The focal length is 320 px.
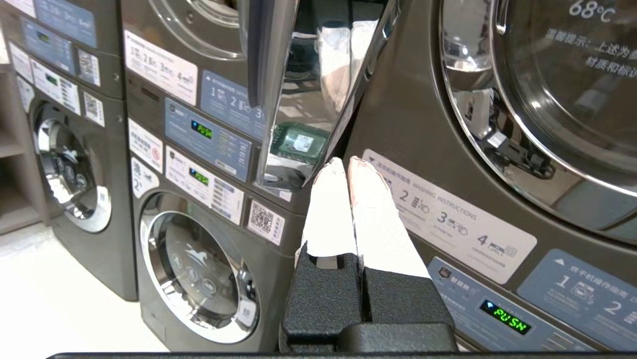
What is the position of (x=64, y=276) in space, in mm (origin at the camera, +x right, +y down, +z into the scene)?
(-1175, 450, 1485)

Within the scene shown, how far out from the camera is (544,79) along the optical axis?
0.38m

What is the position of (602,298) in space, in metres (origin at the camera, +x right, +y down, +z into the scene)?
(0.369, 0.156, 0.422)

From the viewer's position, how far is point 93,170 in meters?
1.17

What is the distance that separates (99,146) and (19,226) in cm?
100.3

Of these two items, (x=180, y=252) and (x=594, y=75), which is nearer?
(x=594, y=75)

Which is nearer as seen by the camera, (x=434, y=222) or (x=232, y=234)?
(x=434, y=222)

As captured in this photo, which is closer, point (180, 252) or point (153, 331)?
point (180, 252)

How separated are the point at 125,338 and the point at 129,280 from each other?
227mm

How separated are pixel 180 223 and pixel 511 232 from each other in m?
0.87

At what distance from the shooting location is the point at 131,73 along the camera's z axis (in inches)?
33.02

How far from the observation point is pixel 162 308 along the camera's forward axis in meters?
1.22

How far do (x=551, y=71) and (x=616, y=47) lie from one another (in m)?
0.06

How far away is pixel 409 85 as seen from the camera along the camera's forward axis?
473 mm

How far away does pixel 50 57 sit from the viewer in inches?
41.04

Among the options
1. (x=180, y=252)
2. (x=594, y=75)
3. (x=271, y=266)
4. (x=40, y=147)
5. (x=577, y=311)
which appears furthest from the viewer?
(x=40, y=147)

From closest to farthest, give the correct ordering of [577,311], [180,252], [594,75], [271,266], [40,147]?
[594,75]
[577,311]
[271,266]
[180,252]
[40,147]

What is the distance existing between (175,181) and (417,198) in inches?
26.31

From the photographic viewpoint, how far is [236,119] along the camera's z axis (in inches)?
27.53

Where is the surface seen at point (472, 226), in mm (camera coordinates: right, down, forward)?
(225, 70, 479)

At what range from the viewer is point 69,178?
1321 mm

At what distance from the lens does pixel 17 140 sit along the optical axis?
1.45 meters

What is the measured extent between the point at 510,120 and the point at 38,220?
2.16 meters
